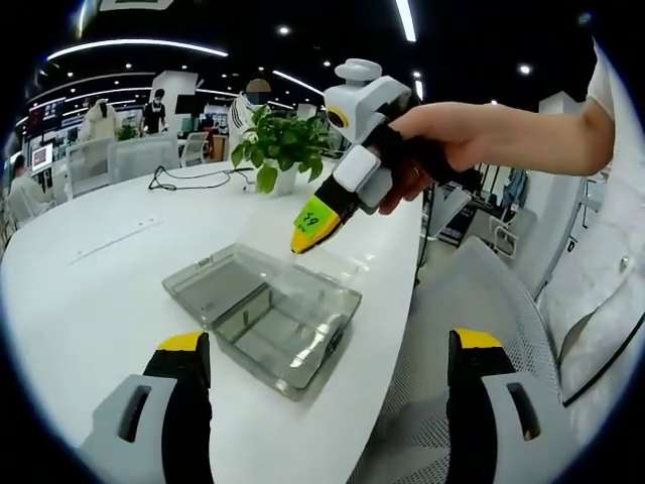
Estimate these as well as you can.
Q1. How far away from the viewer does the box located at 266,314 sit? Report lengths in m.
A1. 0.268m.

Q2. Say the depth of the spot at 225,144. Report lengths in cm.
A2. 377.1cm.

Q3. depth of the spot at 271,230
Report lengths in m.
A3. 0.486m.

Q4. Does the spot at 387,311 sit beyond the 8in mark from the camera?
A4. Yes.

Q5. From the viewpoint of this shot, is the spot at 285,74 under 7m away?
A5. Yes.

